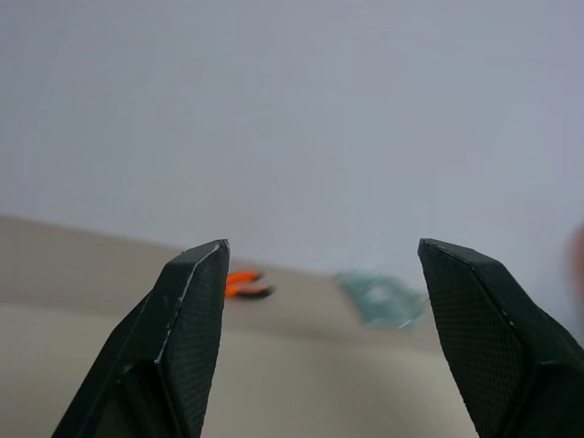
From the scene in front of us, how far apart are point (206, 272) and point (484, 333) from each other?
0.059 meters

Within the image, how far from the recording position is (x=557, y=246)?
79.5 cm

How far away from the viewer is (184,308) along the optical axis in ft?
0.219

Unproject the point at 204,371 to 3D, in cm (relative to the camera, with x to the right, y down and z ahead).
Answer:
(-1.9, 3.2, 7.6)

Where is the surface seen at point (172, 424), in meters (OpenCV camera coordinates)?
(-0.021, 0.036, 0.062)

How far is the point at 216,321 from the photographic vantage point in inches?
3.50

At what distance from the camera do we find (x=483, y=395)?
7.0 centimetres

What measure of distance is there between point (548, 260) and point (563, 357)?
920 millimetres

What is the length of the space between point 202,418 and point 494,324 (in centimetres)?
6.0

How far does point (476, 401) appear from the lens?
0.072 m

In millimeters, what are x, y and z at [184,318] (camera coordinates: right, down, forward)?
(-20, 18, 67)

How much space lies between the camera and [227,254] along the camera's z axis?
10.3 centimetres

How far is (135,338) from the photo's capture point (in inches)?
2.38

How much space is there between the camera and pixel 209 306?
0.273 feet

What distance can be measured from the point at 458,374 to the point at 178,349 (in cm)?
6.1

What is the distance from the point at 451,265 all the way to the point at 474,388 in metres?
0.026

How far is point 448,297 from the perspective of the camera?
0.279ft
